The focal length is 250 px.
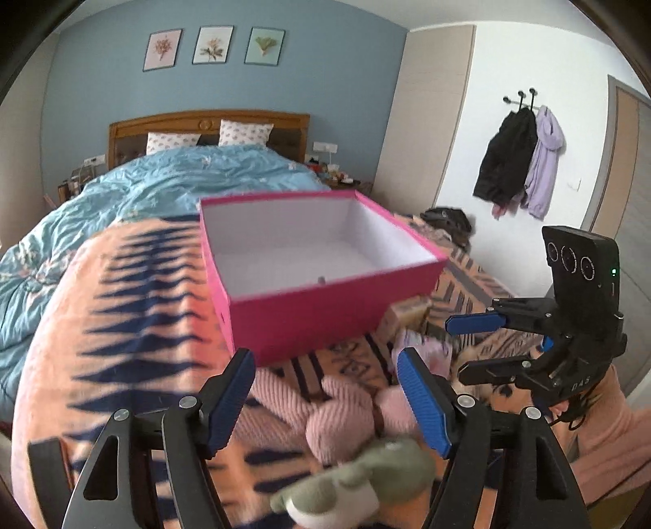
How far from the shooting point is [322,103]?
5.935 ft

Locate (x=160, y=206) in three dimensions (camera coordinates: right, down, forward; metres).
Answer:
(-0.575, -0.279, 0.693)

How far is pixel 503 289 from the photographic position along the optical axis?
0.506 m

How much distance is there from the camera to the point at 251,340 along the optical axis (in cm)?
22.1

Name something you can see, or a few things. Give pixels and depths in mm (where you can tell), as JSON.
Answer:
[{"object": "pink plush", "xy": [338, 415], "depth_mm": 181}, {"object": "box", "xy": [326, 322], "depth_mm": 260}, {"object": "blanket", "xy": [122, 326], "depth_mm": 244}, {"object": "bed", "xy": [183, 171]}]

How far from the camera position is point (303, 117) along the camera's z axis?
1806 mm

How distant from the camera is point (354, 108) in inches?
75.60

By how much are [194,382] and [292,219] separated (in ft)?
1.036

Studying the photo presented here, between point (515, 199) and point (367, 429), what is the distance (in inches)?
62.50

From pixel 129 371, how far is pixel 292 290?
210mm

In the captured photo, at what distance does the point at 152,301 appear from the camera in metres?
0.288

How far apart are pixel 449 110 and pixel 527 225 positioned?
110.0 centimetres

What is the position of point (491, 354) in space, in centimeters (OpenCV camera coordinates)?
(26.4, 10.8, 33.2)

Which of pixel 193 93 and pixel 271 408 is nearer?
pixel 271 408

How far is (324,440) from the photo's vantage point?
0.561 feet

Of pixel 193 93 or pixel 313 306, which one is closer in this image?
pixel 313 306

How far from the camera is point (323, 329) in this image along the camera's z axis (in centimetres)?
26.6

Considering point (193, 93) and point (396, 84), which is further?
point (396, 84)
